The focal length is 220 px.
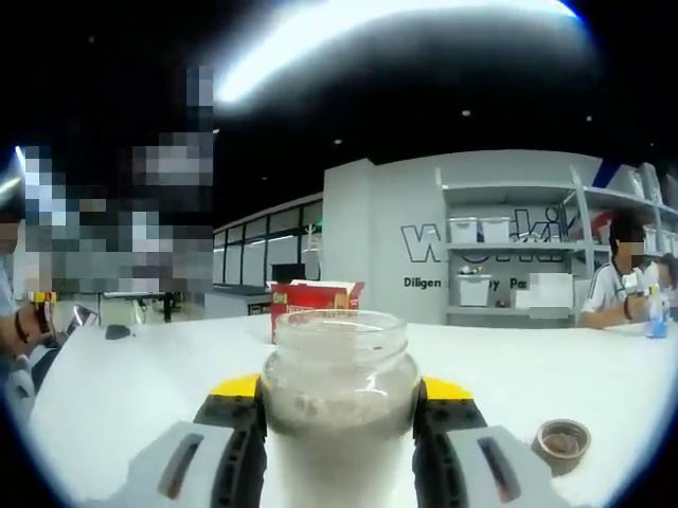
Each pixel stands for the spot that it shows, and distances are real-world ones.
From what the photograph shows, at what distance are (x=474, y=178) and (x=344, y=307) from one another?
259.3cm

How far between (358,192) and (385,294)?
4.473 feet

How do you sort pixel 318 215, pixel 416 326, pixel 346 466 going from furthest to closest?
pixel 318 215, pixel 416 326, pixel 346 466

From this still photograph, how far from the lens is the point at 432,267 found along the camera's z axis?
2452 millimetres

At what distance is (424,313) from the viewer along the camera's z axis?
2494 mm

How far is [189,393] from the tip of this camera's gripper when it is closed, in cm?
31.6

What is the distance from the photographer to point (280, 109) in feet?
5.981

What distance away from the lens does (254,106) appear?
171.8 centimetres

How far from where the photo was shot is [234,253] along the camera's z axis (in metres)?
5.089

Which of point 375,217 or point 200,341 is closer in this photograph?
point 200,341

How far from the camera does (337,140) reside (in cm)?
236.5

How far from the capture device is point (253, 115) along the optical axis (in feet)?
6.133

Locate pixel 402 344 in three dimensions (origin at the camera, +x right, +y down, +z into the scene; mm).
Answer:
(25, 29, 88)

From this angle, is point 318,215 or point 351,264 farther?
point 318,215

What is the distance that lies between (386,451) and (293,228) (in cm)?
445.5

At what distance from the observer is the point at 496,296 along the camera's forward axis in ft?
6.586

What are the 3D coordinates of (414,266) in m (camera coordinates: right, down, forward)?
(0.874, -0.099, 2.574)

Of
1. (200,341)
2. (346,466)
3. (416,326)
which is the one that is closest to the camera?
(346,466)

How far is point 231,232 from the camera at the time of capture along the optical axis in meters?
5.249

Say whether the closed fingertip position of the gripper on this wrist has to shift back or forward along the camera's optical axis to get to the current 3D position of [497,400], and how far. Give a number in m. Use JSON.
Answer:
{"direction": "forward", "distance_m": 0.120}

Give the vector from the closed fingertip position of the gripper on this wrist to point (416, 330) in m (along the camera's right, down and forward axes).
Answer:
(0.274, 0.158, 0.669)

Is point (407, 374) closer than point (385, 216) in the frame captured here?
Yes

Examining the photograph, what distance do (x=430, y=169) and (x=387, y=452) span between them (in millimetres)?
2957

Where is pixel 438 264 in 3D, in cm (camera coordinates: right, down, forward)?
(111.4, -12.1, 241.6)

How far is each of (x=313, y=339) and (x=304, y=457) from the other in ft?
0.177

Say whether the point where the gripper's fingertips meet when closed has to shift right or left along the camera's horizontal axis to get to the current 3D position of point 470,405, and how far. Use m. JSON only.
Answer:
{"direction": "right", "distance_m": 0.042}

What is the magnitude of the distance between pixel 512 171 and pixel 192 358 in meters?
3.091
